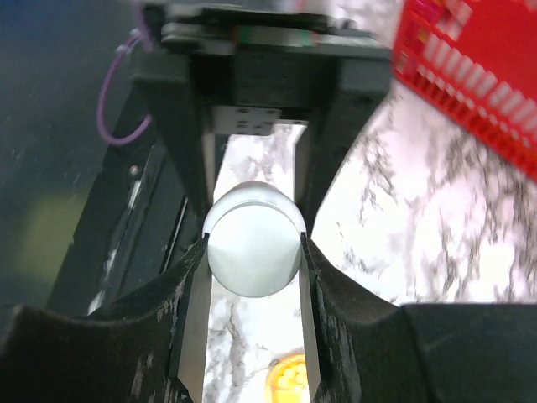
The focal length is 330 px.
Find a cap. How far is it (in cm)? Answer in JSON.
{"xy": [253, 243], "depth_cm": 13.2}
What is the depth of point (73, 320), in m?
0.04
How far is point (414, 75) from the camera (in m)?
0.43
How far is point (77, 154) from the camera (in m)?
0.45
